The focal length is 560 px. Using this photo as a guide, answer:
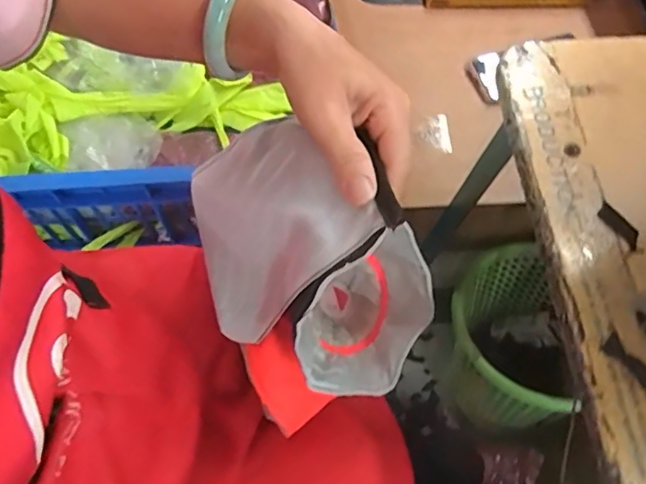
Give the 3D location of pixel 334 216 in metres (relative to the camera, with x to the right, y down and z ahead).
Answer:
(0.006, -0.015, 0.323)

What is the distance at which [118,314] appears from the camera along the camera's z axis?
0.49 meters

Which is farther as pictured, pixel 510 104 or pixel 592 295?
pixel 510 104

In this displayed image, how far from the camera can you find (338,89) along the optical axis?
1.016 ft

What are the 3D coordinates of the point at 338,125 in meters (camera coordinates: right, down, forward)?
(0.009, -0.065, 0.312)

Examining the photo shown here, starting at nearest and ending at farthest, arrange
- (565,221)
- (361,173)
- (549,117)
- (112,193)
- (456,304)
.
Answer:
(361,173), (565,221), (549,117), (112,193), (456,304)

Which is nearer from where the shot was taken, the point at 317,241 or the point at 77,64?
the point at 317,241

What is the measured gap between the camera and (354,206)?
31.7 centimetres

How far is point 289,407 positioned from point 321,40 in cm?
31.6

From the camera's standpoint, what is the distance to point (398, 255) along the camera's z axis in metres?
0.49

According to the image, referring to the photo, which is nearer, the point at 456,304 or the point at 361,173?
the point at 361,173

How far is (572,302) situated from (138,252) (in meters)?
0.47

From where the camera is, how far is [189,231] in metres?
0.83

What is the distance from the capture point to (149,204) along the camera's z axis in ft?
2.49

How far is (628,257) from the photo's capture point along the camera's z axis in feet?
1.26

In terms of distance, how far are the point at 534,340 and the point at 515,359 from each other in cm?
5.1

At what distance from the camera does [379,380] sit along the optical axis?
483 millimetres

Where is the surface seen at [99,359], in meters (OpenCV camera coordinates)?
(-0.177, 0.093, 0.442)

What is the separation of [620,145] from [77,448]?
1.494 feet

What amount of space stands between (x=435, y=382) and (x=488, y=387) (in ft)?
0.34

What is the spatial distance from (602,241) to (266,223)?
0.23 m

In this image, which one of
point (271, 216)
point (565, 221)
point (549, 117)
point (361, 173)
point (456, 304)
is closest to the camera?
point (361, 173)

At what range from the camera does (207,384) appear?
1.859 ft
